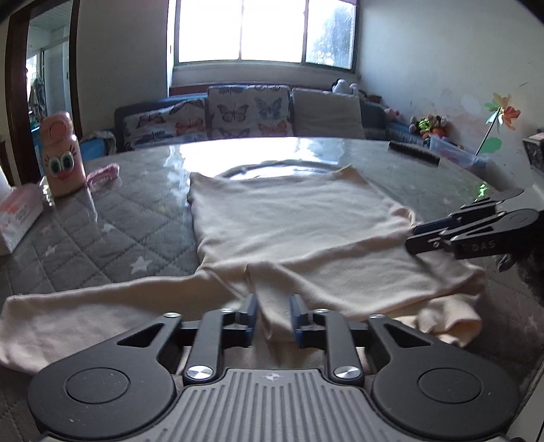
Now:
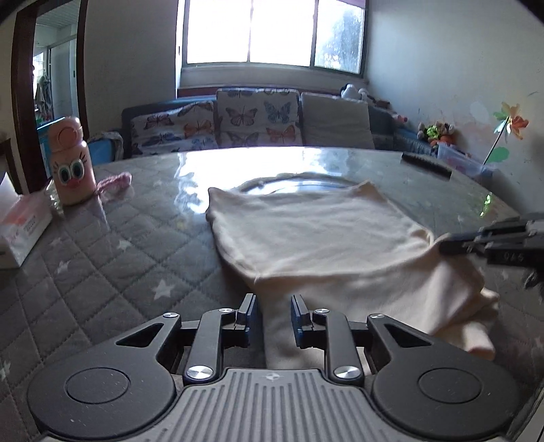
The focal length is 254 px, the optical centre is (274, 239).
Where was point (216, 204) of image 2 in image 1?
[196, 187]
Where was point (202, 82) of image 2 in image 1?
[194, 80]
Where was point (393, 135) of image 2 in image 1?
[385, 129]
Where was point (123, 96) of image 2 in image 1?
[116, 96]
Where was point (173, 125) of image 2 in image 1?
[165, 123]
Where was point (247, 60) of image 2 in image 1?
[239, 57]
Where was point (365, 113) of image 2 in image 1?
[356, 107]
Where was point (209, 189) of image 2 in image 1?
[191, 174]
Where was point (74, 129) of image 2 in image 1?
[64, 123]
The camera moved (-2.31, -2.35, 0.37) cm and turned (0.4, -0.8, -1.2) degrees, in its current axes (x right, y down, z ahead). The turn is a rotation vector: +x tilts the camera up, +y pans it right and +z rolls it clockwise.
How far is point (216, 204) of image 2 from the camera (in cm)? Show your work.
Match in image 1: (196, 187)
Lens distortion: small
With the camera's turn undone = (196, 187) rotated by (-0.4, 0.8, 1.2) degrees = (201, 187)
Disparity in y = 187 - 204 = -17 px
Pixels from centre = 187 - 239 = -52 px
Depth = (focal length × move down - pixels from centre × move ahead) / disparity = (254 × (-2.35) - (-52) × 0.37) / (-17) = (-596.9 - (-19.24)) / (-17) = -577.66 / (-17) = 34.0 cm
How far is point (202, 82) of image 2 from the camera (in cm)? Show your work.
Match in image 1: (194, 80)
Lens distortion: too large to triangulate
Depth ≈ 211.0 cm
